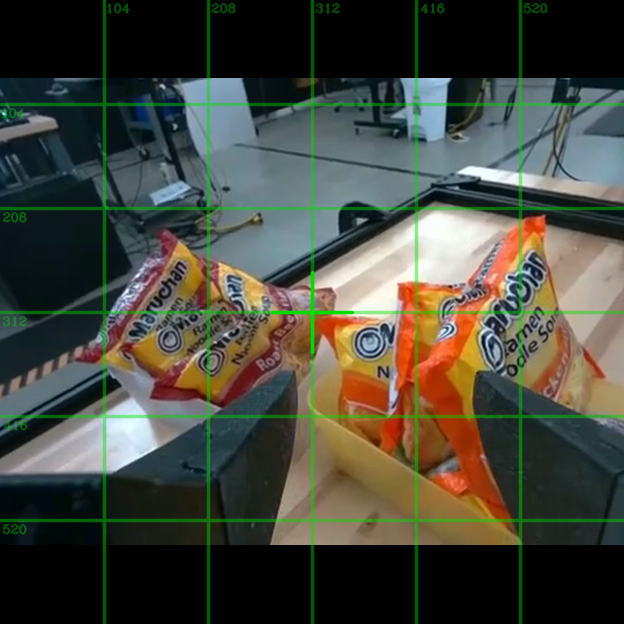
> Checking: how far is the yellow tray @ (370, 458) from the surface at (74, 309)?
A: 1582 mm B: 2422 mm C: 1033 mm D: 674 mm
B
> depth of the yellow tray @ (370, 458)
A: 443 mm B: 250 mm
B
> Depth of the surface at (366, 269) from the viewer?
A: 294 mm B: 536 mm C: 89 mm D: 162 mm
B
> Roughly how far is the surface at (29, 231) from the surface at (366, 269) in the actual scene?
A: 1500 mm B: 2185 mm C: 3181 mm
B
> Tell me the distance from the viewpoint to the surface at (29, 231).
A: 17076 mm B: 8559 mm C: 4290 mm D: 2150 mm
D
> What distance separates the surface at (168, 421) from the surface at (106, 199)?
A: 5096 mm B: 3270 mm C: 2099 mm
B
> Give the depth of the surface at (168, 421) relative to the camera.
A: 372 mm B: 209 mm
A
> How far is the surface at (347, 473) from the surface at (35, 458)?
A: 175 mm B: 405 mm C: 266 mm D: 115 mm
C
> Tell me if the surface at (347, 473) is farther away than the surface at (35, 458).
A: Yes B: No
B
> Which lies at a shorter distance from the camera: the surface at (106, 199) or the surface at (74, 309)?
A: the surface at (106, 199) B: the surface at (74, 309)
B
